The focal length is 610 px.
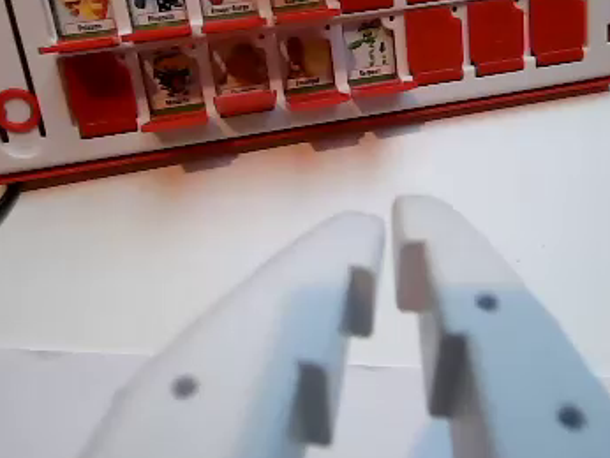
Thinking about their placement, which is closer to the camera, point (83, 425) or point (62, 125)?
point (83, 425)

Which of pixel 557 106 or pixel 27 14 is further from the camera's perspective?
pixel 557 106

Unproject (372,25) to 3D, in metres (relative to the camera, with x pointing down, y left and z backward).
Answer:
(-0.097, -0.032, -0.280)

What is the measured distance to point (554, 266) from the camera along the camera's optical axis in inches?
10.66

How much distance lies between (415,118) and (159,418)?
256 mm

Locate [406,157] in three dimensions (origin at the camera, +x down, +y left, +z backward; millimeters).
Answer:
(-35, -50, -295)

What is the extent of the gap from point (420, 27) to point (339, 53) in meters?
0.040

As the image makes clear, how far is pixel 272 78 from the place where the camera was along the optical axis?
0.921 ft

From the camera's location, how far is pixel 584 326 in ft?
0.852

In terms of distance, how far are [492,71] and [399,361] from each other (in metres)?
0.145

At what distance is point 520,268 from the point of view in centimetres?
27.1

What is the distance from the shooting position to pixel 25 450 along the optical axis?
24.6cm

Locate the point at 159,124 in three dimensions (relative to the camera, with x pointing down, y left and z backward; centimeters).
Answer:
(-4.7, 6.5, -27.0)

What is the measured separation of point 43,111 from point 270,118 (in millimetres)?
100

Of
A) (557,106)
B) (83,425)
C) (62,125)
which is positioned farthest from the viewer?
(557,106)

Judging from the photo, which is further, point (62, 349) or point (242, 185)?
point (242, 185)

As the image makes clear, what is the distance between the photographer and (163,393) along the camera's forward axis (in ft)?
0.226

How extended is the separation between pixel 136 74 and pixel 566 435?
0.248 meters

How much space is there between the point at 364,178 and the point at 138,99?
111 millimetres

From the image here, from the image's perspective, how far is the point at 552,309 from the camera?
0.263 metres

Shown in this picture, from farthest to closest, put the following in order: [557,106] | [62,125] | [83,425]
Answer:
[557,106]
[62,125]
[83,425]

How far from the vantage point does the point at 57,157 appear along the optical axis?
279 mm

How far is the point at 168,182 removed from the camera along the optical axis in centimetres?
29.1
